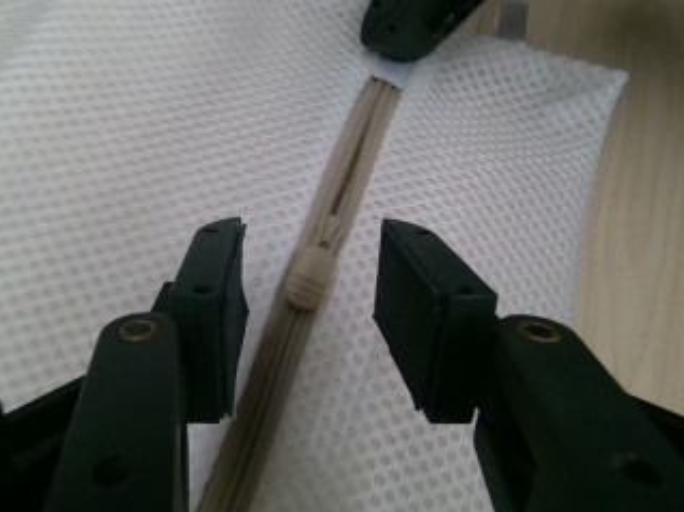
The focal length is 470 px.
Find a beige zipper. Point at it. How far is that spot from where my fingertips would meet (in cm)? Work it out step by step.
Where the fingertips would meet: at (321, 266), depth ≈ 11.2 cm
Beige zipper: at (233, 476), depth ≈ 11.5 cm
Forward = object depth - fingertip depth = 11.5 - 11.2 = 0.3 cm
Right of the fingertips ≈ -2.1 cm
Down from the fingertips ≈ 5.2 cm
Total distance = √(forward² + right² + down²) = √(0.3² + (-2.1)² + 5.2²) = 5.6 cm
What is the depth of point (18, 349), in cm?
11.6
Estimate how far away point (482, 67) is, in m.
0.171
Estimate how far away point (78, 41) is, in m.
0.146
